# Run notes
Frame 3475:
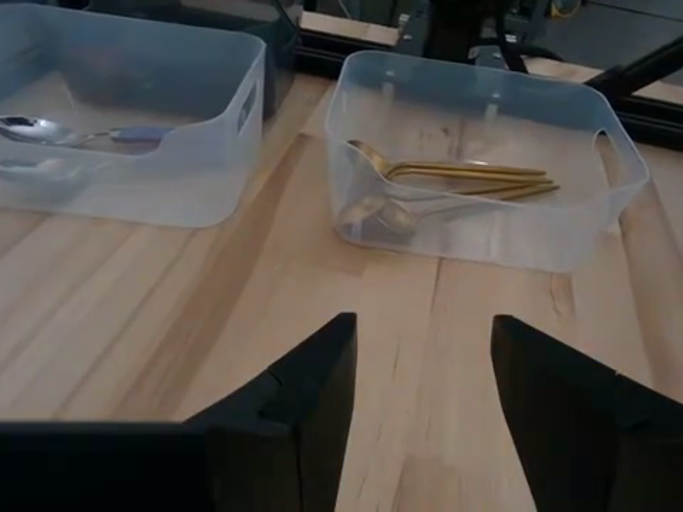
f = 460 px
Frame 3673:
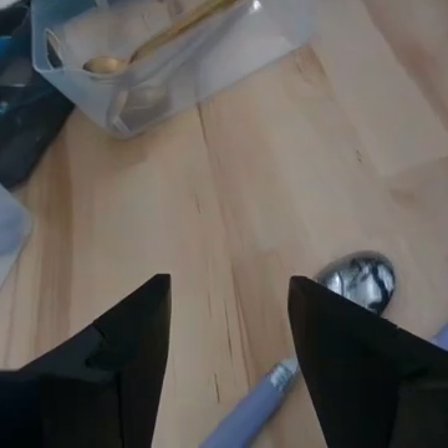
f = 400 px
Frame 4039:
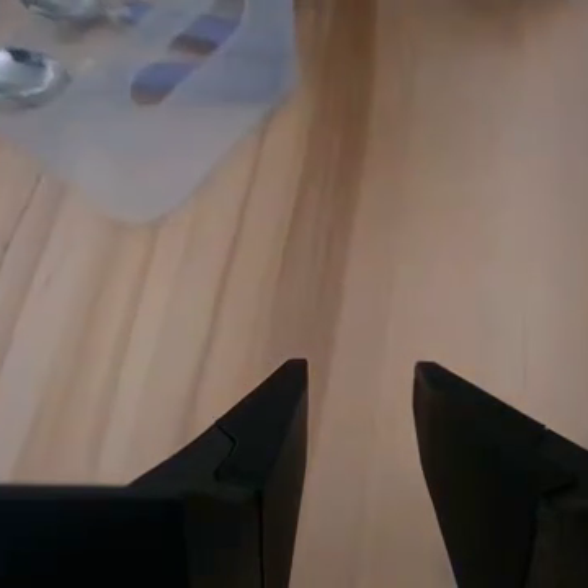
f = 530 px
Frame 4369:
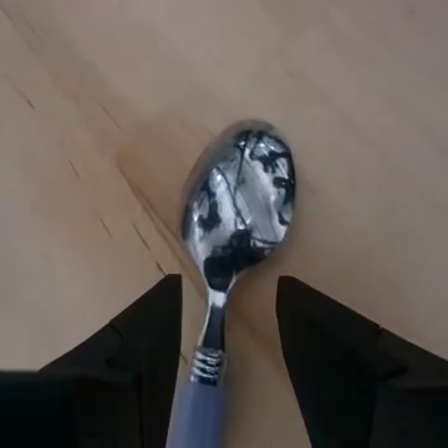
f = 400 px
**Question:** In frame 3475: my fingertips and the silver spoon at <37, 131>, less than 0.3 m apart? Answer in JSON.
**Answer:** {"answer": false}

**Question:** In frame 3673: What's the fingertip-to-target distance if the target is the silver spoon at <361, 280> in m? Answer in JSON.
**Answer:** {"answer_m": 0.101}

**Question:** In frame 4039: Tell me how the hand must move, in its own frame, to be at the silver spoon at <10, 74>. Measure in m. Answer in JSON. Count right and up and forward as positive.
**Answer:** {"right_m": -0.176, "up_m": 0.072, "forward_m": 0.204}

